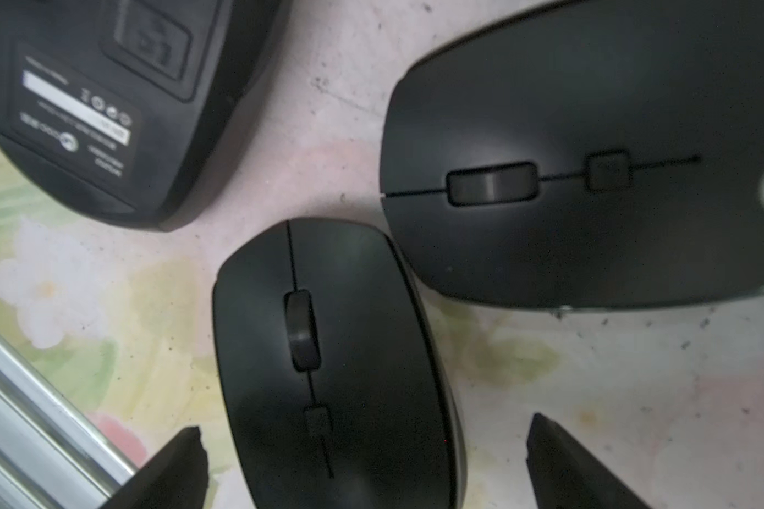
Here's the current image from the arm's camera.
Q: Current distance from fingertips to the logo-marked black mouse at (129, 11)?
[A] 0.064 m [B] 0.169 m [C] 0.104 m
A: [C] 0.104 m
